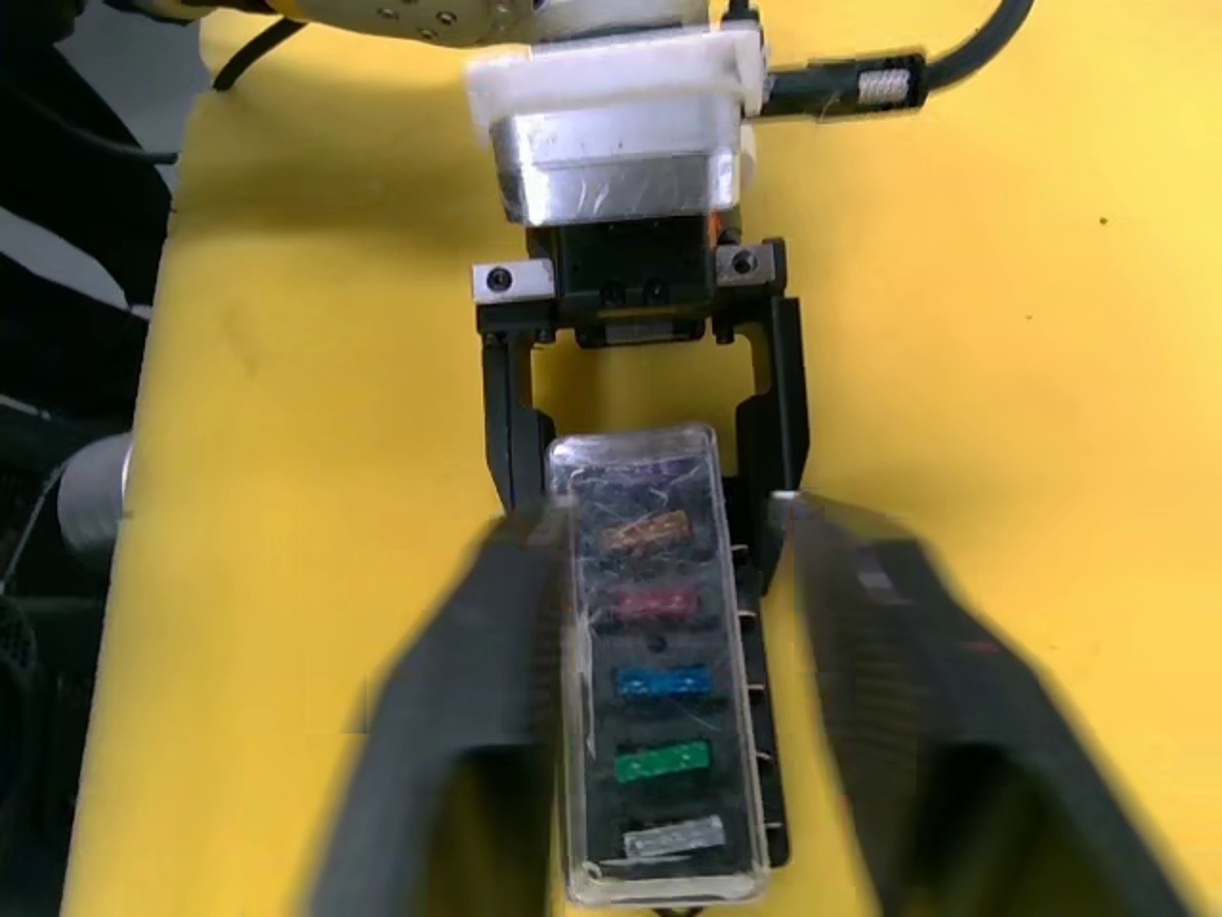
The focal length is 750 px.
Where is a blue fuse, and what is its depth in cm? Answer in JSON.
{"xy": [634, 682], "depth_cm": 14.7}
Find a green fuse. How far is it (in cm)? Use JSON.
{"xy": [673, 759], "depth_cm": 14.1}
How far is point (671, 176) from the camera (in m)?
0.13
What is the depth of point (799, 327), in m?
0.18
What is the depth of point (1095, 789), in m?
0.06
